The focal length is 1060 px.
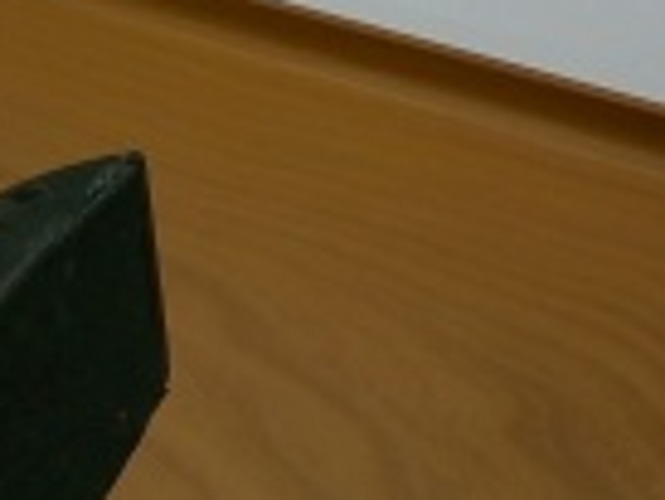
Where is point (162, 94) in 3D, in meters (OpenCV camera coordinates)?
(-0.041, -0.039, 0.271)

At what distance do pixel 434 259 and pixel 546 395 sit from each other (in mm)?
40

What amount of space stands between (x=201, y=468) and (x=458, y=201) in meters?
0.075

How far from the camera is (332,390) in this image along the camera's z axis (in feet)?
0.686

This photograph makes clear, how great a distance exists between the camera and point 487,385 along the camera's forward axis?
0.663 feet

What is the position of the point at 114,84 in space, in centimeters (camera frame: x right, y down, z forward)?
(-5.3, -4.2, 27.7)

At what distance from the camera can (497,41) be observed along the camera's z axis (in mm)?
263

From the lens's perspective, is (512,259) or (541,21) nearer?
(512,259)

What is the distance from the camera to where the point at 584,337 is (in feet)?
0.668

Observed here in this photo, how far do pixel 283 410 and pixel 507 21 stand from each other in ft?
0.391

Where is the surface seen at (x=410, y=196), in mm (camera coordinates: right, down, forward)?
(18, -12, 235)

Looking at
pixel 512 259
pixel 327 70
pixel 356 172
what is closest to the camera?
pixel 512 259

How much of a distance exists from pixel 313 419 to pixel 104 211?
12.4 centimetres

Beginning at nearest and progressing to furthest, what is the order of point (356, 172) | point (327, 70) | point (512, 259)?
point (512, 259), point (356, 172), point (327, 70)

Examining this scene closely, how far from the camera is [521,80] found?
23.9 cm

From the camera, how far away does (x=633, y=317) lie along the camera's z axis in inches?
8.04

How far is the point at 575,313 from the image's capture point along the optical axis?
20.8 cm

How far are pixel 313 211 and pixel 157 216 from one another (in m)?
0.035

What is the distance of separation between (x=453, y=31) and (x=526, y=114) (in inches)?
1.59

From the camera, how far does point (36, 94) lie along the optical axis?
0.919 feet

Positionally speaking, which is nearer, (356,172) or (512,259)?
(512,259)

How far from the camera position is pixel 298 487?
198 millimetres
